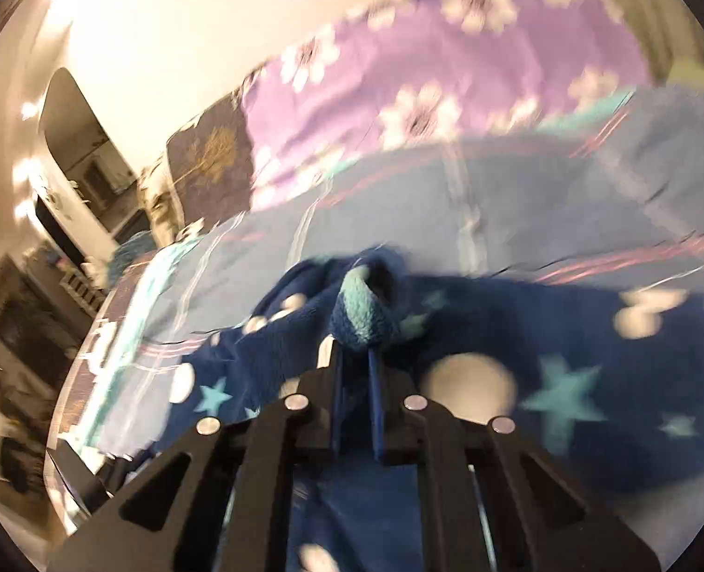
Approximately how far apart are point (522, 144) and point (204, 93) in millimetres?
1246

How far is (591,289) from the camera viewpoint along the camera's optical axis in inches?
6.46

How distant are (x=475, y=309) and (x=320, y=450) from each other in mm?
177

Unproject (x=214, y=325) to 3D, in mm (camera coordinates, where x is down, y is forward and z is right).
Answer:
(71, 458, -240)

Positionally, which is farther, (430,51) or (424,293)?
(430,51)

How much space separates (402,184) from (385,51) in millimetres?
548

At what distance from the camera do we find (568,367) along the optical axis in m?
0.142

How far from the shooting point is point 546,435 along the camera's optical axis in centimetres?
12.3

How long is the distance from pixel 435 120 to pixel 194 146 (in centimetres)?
99.7

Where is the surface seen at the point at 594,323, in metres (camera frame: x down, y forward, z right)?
(0.029, 0.147, 0.171)

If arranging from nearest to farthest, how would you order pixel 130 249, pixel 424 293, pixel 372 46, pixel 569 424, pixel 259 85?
pixel 569 424, pixel 424 293, pixel 372 46, pixel 259 85, pixel 130 249

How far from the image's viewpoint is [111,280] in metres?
0.980

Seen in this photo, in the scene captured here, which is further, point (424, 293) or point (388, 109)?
point (388, 109)

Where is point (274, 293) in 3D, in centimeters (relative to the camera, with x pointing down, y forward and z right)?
(0.9, 33.3, -9.2)

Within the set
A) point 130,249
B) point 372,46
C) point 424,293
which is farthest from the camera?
point 130,249

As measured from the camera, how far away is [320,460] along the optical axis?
0.066 meters

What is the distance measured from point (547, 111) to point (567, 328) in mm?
697

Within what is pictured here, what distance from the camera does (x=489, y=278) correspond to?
221 millimetres

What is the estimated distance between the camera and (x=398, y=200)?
44.7 cm

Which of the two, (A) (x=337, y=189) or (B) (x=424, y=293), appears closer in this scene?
(B) (x=424, y=293)

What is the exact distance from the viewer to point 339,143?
30.99 inches

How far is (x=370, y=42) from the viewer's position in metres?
0.634

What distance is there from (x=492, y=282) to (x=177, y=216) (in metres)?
1.388
